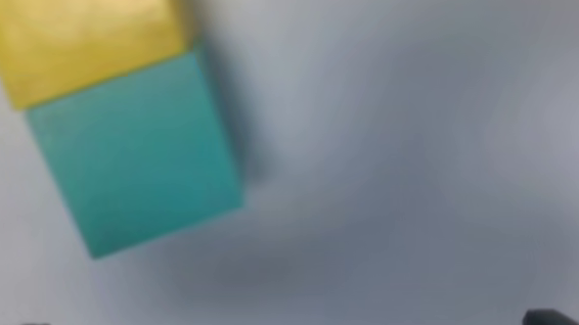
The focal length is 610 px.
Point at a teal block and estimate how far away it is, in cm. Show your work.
Position in the image: (134, 147)
Edges: (58, 185), (221, 128)
Apparent size = sqrt((221 - 58)^2 + (185 - 128)^2) = 173 px
True size ≈ 3.9 cm
Depth = focal length * true size / apparent size = 610 * 3.9 / 173 = 13.8 cm
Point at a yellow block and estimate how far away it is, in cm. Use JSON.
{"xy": [73, 16], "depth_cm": 12.7}
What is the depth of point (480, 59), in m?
0.167
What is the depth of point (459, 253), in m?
0.186
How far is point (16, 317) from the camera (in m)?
0.180
